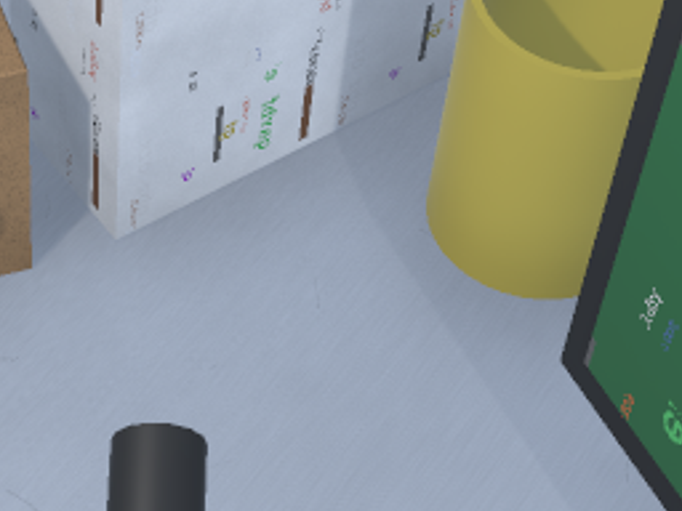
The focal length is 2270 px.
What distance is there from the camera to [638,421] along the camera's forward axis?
0.574 m

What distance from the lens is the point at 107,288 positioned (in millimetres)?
711

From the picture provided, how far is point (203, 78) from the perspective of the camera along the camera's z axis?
2.270 feet

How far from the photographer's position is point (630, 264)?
552mm

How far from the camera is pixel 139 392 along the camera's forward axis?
2.257 feet
